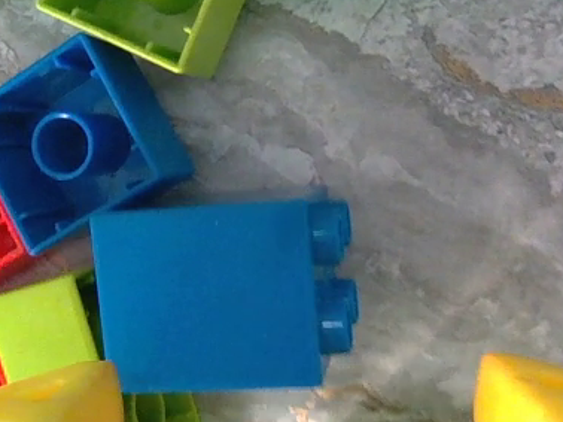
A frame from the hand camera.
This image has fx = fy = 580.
If the robot grabbed at the view's centre and missed the blue lego at pixel column 73, row 139, on which side of the blue lego at pixel column 73, row 139 did that attempt land, left or right?
Right
Hauling the blue lego at pixel column 73, row 139 over to the lime green brick at pixel column 166, row 5, which side of the blue lego at pixel column 73, row 139 is the leading side, right or left?
Right
A caption banner slides in from one edge of the photo. From which edge, bottom or top, must it come to cover the blue lego at pixel column 73, row 139 before the lime green brick at pixel column 166, row 5?
Bottom
